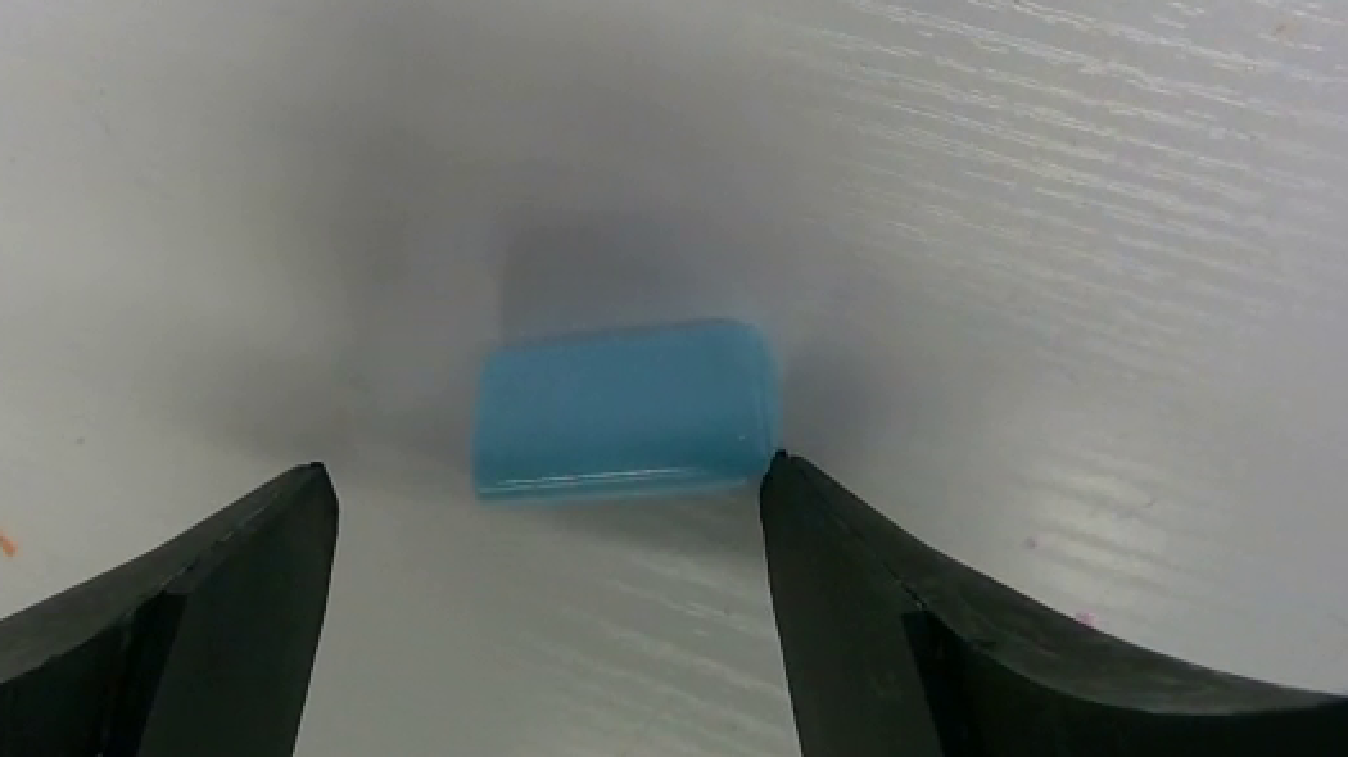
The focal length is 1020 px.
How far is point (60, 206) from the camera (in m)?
0.155
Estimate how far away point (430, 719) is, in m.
0.176
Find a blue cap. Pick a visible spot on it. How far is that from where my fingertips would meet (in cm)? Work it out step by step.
Where the fingertips would meet: pixel (547, 485), depth ≈ 14.9 cm
Blue cap: pixel (625, 406), depth ≈ 14.0 cm
Forward = object depth − fingertip depth = 14.0 − 14.9 = -0.9 cm
Right of the fingertips ≈ 1.1 cm
Down from the fingertips ≈ -1.2 cm
Distance = √(forward² + right² + down²) = √((-0.9)² + 1.1² + (-1.2)²) = 1.9 cm
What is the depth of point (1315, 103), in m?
0.119
